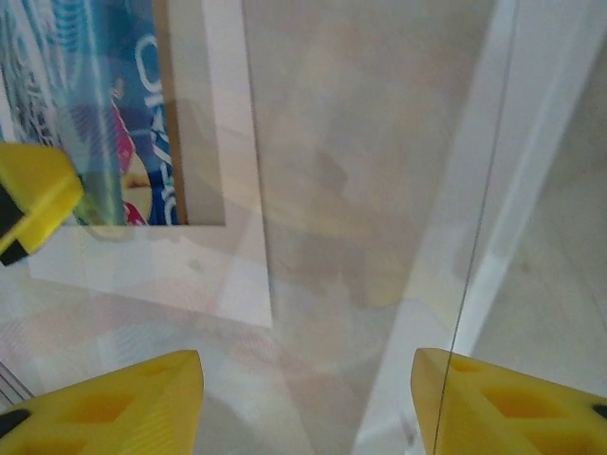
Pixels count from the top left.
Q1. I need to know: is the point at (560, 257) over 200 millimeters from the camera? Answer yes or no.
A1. no

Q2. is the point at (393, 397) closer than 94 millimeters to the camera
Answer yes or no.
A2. no

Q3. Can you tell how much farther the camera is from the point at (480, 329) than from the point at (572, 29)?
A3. 28 millimeters

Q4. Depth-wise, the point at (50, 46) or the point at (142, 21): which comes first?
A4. the point at (142, 21)

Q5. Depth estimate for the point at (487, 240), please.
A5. 122 millimeters

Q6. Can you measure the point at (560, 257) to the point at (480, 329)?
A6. 35 millimeters

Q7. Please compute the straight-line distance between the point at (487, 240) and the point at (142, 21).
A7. 204 millimeters

